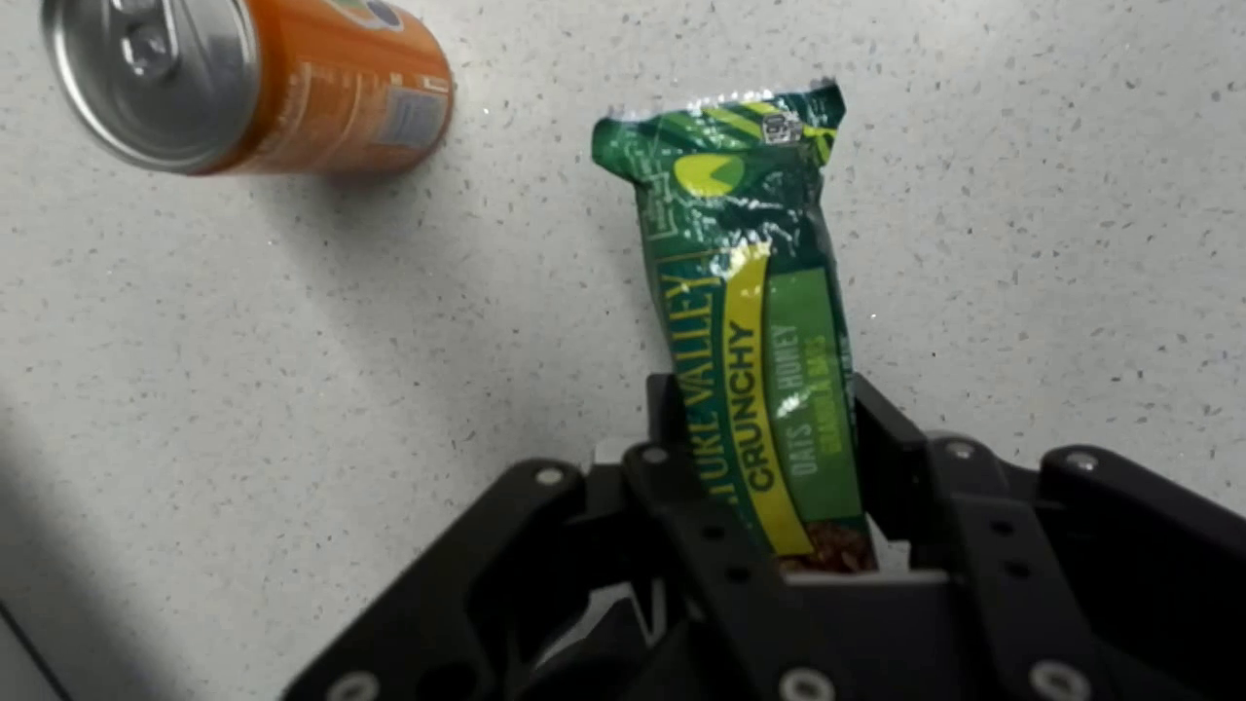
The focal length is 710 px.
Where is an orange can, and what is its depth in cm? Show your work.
Pixel: (350, 88)
Endpoints: (59, 88), (455, 88)
Apparent span = 455 - 59 = 396 px
Real span: about 11.0 cm
Depth = focal length * real span / apparent span = 710 * 11.0 / 396 = 19.7 cm
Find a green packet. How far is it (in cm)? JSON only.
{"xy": [746, 320], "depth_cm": 14.2}
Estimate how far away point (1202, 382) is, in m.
0.23
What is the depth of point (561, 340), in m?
0.27
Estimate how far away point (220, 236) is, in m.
0.28
